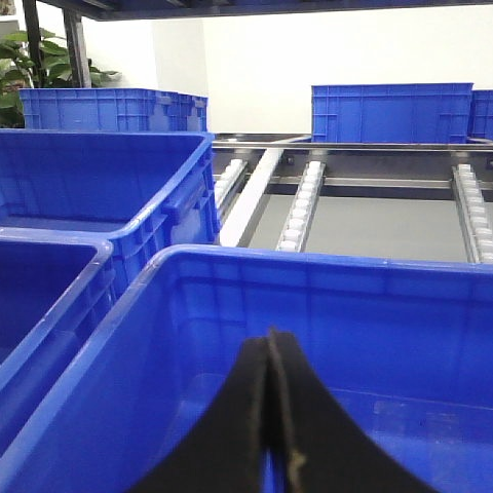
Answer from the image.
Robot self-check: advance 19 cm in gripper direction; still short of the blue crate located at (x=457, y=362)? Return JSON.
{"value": true}

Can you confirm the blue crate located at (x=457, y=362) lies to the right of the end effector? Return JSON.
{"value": true}

